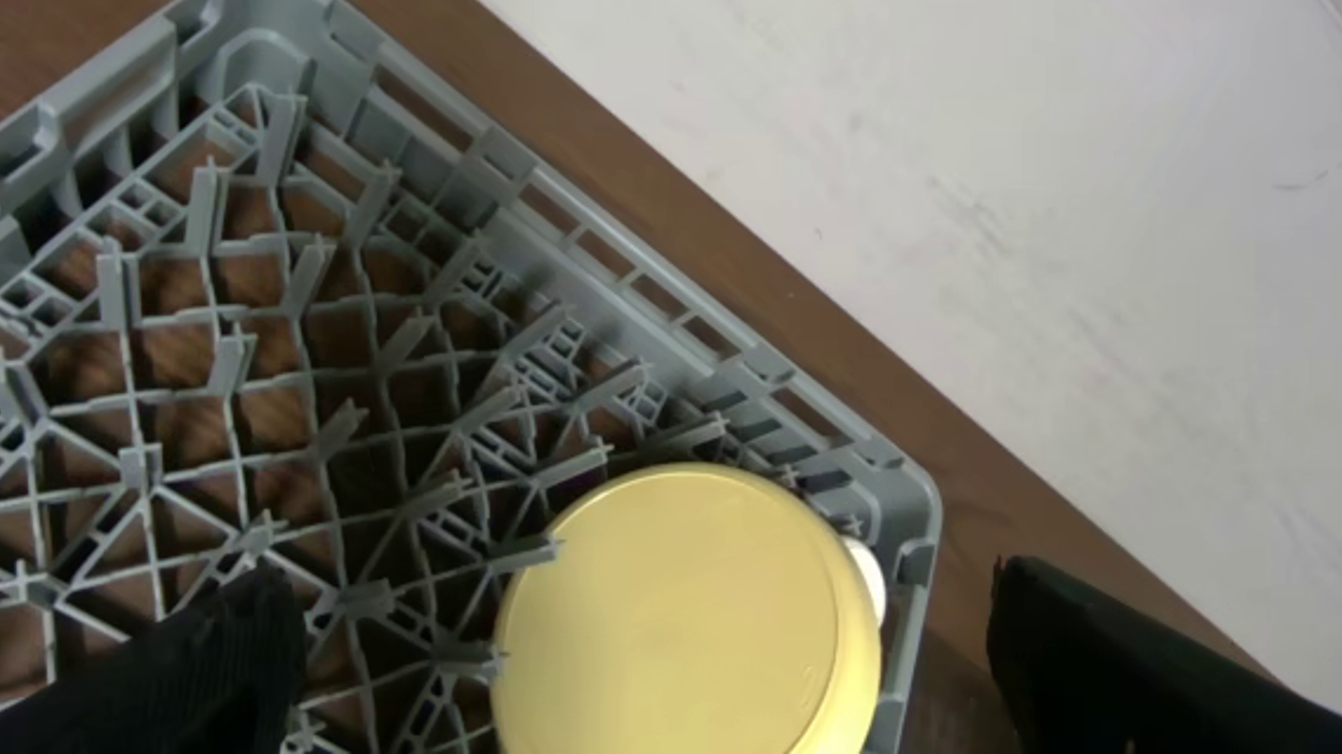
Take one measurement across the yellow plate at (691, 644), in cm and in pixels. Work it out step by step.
Physical size ≈ 17.0 cm
Opposite edges: (502, 609), (869, 609)
Size in the image = 869 - 502 = 367 px
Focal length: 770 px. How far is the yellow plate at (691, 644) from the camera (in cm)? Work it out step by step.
Distance from the camera = focal length · physical size / size in the image = 770 · 17.0 / 367 = 35.7 cm
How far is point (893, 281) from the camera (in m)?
0.599
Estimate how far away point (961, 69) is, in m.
0.456
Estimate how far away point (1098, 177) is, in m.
0.473
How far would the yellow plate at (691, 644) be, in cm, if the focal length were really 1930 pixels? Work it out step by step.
Distance from the camera = focal length · physical size / size in the image = 1930 · 17.0 / 367 = 89.4 cm
